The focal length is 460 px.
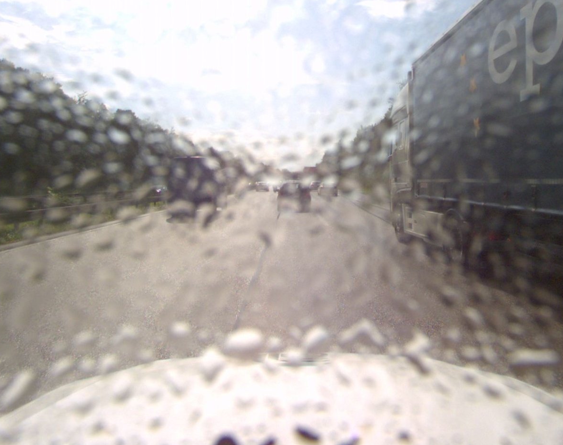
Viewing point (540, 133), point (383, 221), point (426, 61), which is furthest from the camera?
point (383, 221)

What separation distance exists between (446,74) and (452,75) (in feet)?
0.89

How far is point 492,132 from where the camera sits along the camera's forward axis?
5.86 meters

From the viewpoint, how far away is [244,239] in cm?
1216

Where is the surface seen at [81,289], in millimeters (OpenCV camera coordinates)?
(-2873, 930, 6798)

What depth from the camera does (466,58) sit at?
265 inches

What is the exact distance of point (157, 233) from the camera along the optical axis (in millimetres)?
13387

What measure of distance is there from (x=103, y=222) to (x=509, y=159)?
1588 centimetres

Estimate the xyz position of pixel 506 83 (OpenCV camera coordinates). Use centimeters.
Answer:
(278, -170, 552)

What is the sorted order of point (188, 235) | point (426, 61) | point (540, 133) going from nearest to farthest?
point (540, 133)
point (426, 61)
point (188, 235)

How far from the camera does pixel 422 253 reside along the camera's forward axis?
9.21m

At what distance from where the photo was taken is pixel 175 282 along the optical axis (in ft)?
22.9

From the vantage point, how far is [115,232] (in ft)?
46.4

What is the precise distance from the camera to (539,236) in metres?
5.36

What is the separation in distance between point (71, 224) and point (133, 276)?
973cm

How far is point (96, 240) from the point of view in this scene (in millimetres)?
12224

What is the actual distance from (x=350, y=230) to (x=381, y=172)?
2341 inches

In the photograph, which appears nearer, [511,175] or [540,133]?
[540,133]

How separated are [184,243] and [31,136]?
196 feet

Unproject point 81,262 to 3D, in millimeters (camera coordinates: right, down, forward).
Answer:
(-3809, 739, 8970)

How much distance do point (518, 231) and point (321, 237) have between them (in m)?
6.90

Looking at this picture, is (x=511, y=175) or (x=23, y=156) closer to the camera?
(x=511, y=175)
